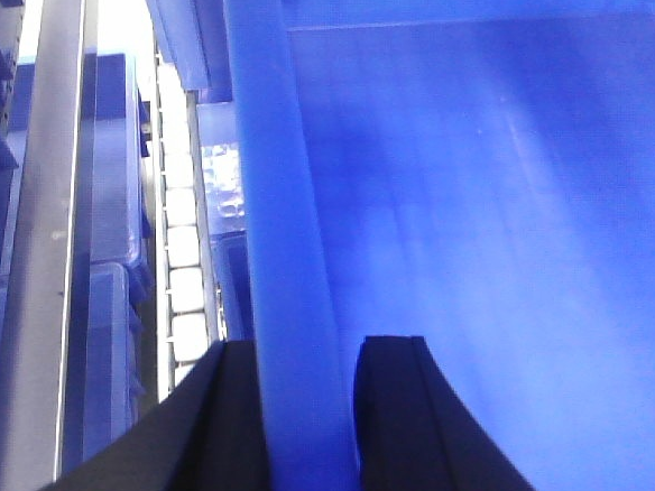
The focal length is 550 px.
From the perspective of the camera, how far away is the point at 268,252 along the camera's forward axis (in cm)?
11.8

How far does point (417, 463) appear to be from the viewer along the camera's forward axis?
0.08 meters

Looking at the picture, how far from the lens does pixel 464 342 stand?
27.3cm

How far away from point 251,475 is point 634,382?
0.26 metres

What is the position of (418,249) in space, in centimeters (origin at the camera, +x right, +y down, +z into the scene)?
(4.6, 0.2, 28.7)

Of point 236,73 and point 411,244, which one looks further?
point 411,244

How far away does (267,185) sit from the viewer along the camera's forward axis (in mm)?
125

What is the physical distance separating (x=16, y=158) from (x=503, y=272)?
32.7 cm

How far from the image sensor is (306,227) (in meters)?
0.12

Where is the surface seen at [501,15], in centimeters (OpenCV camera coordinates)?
(11.5, -15.2, 36.7)

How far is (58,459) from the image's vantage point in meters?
0.30

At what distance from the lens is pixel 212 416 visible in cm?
9.1

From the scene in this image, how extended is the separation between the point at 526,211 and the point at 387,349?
227mm

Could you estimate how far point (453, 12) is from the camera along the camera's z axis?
361 mm

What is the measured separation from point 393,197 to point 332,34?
0.13 m

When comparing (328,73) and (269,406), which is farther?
(328,73)

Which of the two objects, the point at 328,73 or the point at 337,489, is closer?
the point at 337,489

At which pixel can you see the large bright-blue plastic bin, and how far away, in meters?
(479, 193), 0.306 meters
